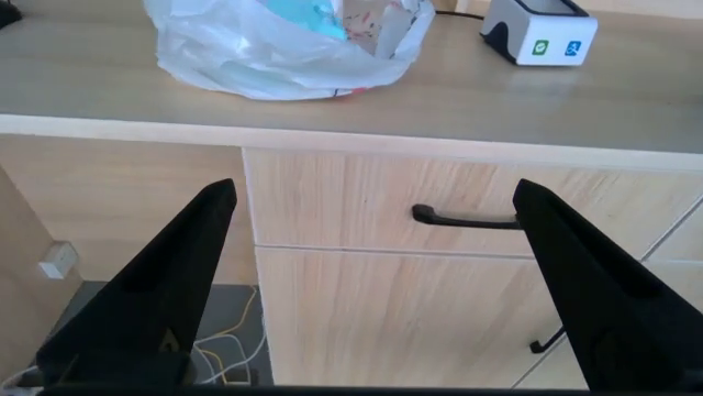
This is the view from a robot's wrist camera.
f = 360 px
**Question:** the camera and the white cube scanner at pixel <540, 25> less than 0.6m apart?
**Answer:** Yes.

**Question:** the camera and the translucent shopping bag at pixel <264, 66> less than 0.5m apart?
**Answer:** Yes.

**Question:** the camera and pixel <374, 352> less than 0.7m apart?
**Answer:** Yes.

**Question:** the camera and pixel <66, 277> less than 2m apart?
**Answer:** Yes.

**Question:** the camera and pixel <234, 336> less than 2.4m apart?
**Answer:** Yes.

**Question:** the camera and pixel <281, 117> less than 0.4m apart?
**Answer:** Yes.

